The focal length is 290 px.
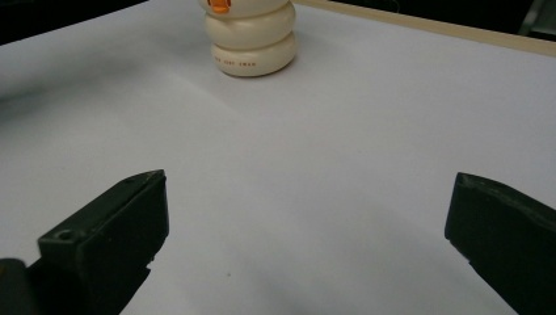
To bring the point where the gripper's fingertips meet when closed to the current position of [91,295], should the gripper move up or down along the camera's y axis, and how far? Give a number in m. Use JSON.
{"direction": "down", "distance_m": 0.022}

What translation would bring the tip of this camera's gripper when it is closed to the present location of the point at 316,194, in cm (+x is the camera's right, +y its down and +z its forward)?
(1.8, 2.0, 8.8)

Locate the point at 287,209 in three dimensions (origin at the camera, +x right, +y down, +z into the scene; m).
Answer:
(0.007, 0.035, 0.195)

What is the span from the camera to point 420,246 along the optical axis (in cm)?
16.5

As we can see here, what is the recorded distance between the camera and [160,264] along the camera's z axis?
0.18m

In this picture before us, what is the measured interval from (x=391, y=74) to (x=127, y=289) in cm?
30.7

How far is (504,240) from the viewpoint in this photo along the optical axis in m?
0.07

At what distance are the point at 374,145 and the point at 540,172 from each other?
0.11 metres

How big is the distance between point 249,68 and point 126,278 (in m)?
0.27

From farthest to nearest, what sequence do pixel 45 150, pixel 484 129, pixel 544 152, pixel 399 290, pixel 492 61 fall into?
pixel 492 61
pixel 45 150
pixel 484 129
pixel 544 152
pixel 399 290

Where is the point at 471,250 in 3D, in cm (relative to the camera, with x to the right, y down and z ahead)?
(5.0, 2.4, 7.4)

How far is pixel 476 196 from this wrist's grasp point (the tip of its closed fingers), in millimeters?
58

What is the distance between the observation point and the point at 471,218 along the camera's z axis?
0.07 metres

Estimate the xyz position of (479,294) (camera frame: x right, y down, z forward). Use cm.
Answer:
(10.2, 7.0, 14.3)

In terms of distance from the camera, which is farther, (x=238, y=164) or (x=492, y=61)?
(x=492, y=61)

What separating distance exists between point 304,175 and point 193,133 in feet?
0.39

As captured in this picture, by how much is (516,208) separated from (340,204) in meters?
0.13

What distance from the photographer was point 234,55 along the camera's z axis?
0.31 m

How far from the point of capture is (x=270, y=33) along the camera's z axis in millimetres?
293

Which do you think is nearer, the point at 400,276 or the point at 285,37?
the point at 400,276

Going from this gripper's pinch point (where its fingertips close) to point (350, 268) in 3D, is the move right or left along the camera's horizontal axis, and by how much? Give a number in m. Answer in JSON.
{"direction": "right", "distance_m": 0.032}

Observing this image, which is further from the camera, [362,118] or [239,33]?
[239,33]

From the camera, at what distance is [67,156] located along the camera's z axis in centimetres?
26.3

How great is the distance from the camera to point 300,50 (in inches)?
14.38

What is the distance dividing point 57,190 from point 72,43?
35.9cm

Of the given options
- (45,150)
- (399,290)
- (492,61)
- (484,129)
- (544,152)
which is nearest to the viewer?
(399,290)

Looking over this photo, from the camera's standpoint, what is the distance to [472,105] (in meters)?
0.25
